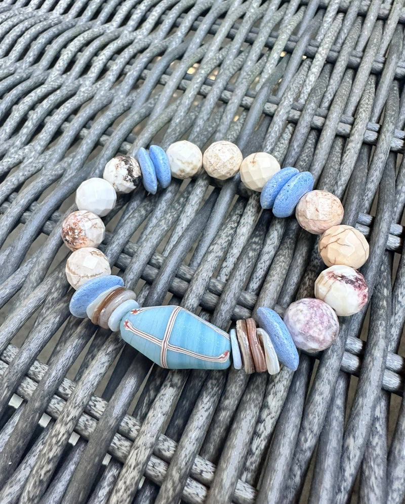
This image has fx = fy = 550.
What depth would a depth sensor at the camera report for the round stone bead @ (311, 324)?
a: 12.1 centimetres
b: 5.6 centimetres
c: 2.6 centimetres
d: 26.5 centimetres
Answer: a: 12.1 centimetres
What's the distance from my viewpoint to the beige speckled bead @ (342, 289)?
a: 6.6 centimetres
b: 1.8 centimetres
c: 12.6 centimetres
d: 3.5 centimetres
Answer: c: 12.6 centimetres
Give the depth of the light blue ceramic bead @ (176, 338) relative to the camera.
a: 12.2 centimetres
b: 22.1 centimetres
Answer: a: 12.2 centimetres
